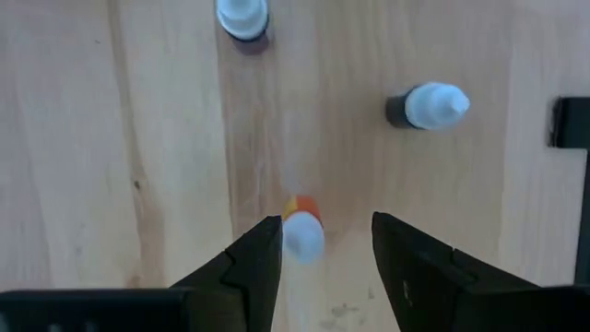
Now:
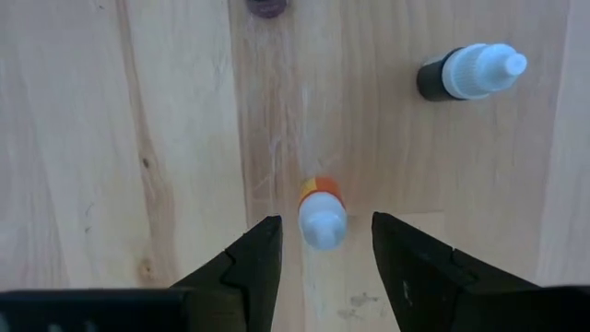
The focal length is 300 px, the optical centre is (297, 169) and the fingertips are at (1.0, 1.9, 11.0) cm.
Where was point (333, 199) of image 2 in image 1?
[312, 218]
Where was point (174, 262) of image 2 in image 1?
[162, 279]
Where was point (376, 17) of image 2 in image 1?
[348, 54]
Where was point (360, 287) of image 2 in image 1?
[341, 298]
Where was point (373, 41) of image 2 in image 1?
[346, 75]
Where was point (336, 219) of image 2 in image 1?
[315, 236]
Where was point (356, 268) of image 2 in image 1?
[336, 281]
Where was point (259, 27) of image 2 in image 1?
[244, 62]
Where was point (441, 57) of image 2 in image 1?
[404, 92]
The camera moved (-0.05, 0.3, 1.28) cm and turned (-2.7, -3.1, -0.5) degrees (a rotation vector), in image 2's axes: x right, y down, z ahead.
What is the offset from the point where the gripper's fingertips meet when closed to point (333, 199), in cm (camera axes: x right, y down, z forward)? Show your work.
Same point in image 1: (312, 218)
Lens distortion: small
Without the rotation = (312, 218) rotated by (2.7, 3.1, 0.5) degrees = (328, 204)
Parallax in x = 328 - 333 = -5 px, too small to triangulate
Estimated depth ~ 10.9 cm
Right of the camera = (x - centre x) * depth / focal length = (333 - 297) * 10.9 / 300 = 1.3 cm
Down from the camera = (y - centre y) * depth / focal length = (199 - 169) * 10.9 / 300 = 1.1 cm
From the fingertips = (right, down, depth) - fingertips = (1.3, 1.1, 10.9) - (1.0, 1.9, 11.0) = (0.3, -0.8, -0.1) cm
Would the fingertips close on that exact spot? yes
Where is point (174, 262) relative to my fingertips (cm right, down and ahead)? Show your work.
Same point in image 1: (162, 279)
Lens distortion: small
Without the rotation = (162, 279) rotated by (2.7, 3.1, 0.5) degrees = (182, 260)
Parallax in x = 182 - 174 = 8 px, too small to triangulate
Estimated depth ~ 14.9 cm
Right of the camera = (x - centre x) * depth / focal length = (174 - 297) * 14.9 / 300 = -6.1 cm
Down from the camera = (y - centre y) * depth / focal length = (262 - 169) * 14.9 / 300 = 4.6 cm
From the fingertips = (right, down, depth) - fingertips = (-6.1, 4.6, 14.9) - (1.0, 1.9, 11.0) = (-7.1, 2.7, 3.9) cm
Would the fingertips close on that exact spot? no
